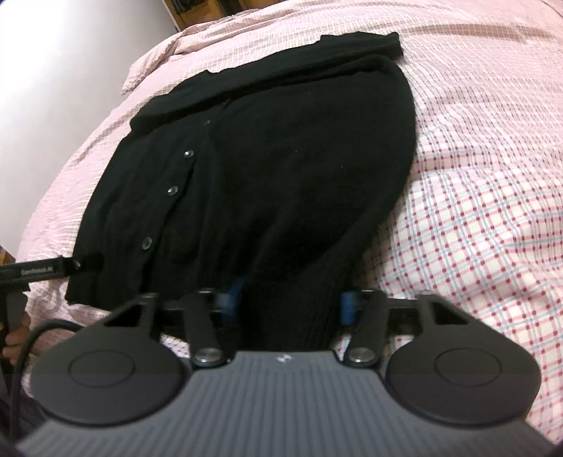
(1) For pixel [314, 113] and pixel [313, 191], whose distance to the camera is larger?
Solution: pixel [314, 113]
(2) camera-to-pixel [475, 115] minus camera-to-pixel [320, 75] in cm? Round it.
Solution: -10 cm
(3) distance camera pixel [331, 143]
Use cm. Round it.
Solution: 19 cm
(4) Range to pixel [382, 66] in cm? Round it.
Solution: 24 cm
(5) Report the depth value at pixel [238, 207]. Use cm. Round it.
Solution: 18 cm
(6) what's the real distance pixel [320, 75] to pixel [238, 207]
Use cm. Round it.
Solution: 19 cm
